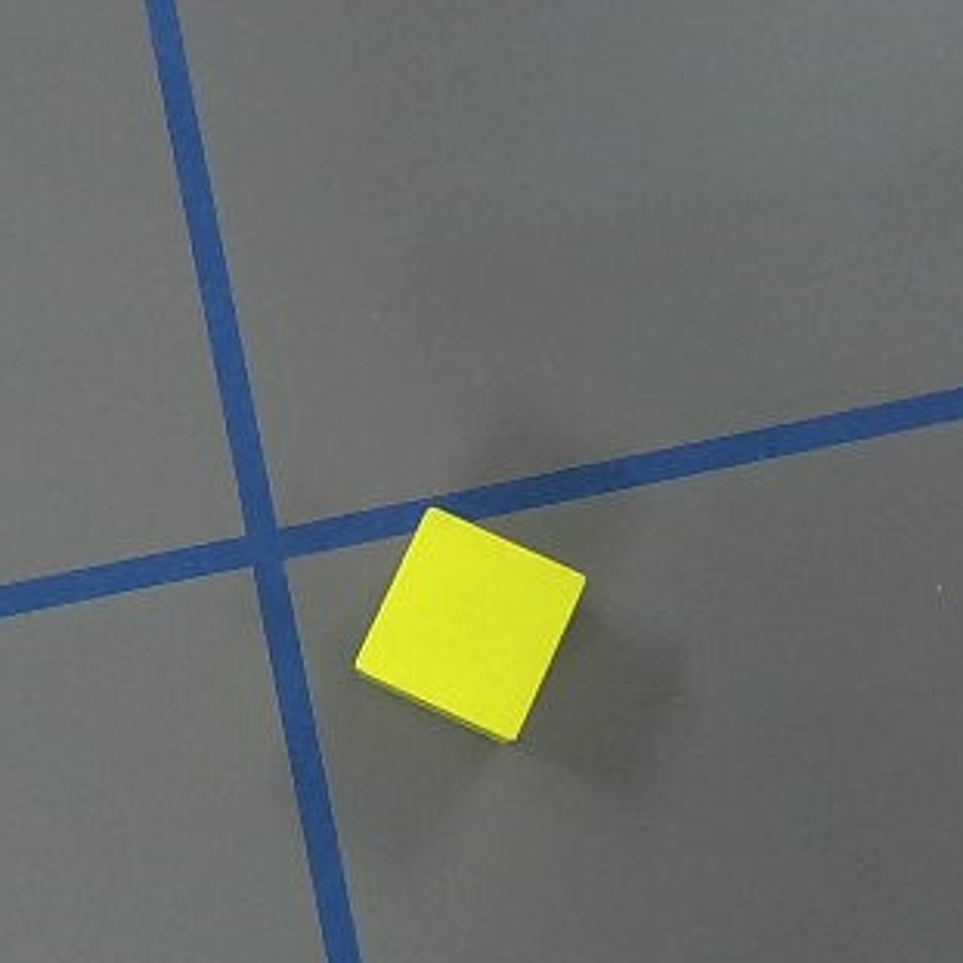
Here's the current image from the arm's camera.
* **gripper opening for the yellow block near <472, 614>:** 4.8 centimetres
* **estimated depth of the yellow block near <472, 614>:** 39.5 centimetres
